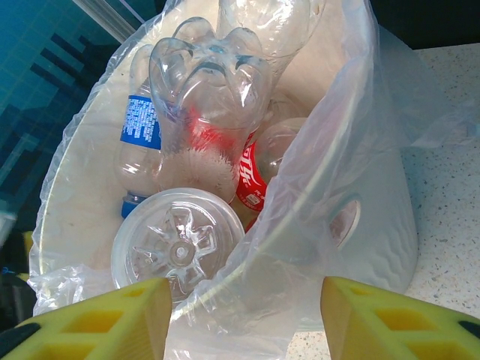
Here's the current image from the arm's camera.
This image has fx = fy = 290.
the blue-labelled bottle at 142,142 from gripper fingertips (meters) = 0.194
